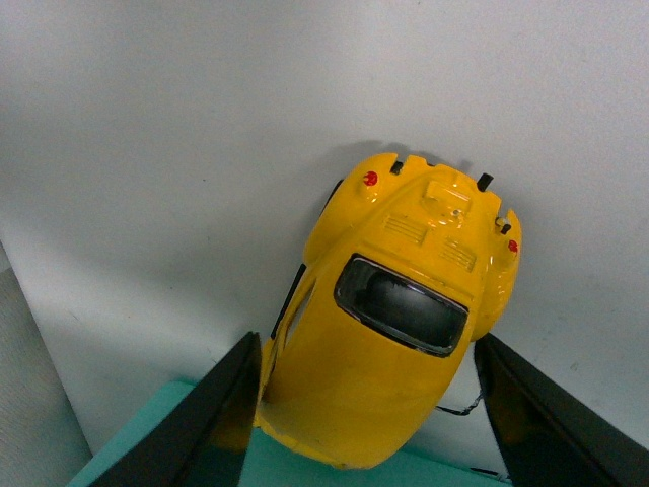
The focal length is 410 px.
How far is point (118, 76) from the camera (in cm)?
11.5
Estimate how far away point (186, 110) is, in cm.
11.4
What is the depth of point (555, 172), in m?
0.094
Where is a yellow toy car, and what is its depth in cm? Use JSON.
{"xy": [356, 400], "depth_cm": 8.8}
